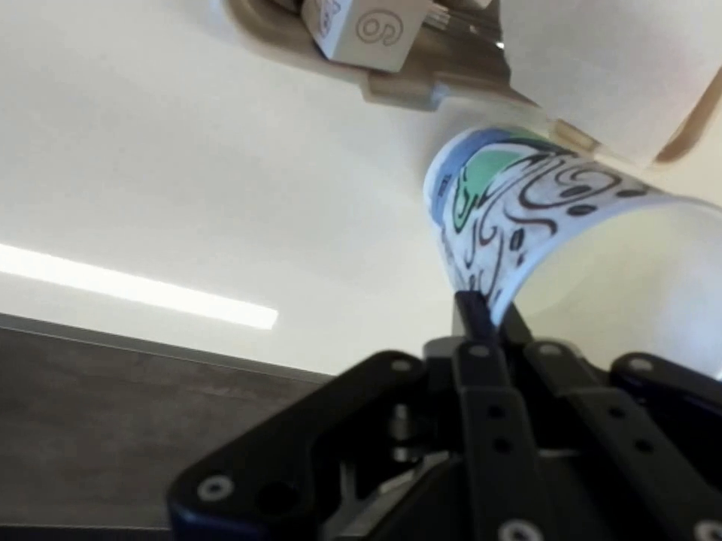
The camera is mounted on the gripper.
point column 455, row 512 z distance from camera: 0.08 m
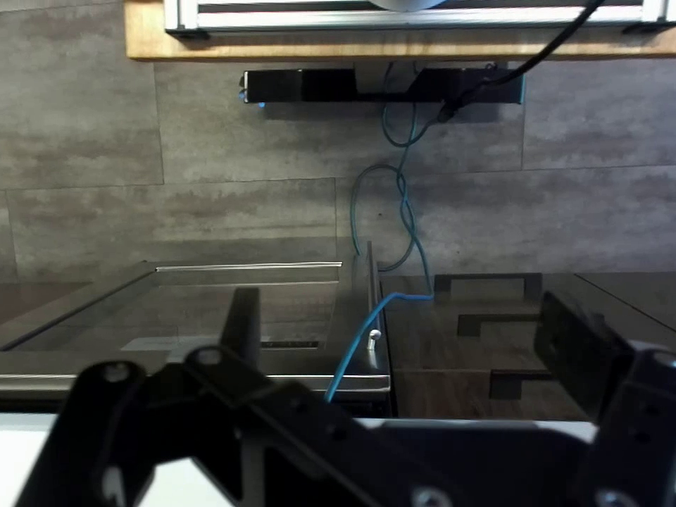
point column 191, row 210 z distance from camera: 1.36 m
